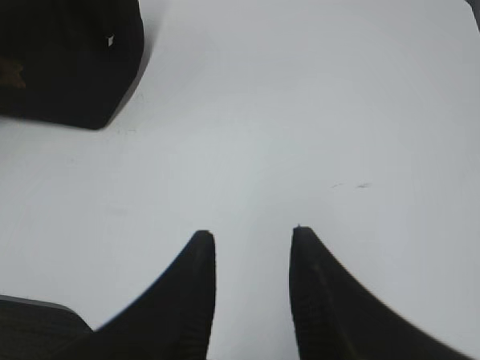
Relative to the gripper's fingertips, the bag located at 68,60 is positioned 16.8 cm to the left, 2.0 cm up and 28.7 cm forward.
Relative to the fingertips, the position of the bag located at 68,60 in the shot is higher.
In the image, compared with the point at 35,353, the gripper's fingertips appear higher.
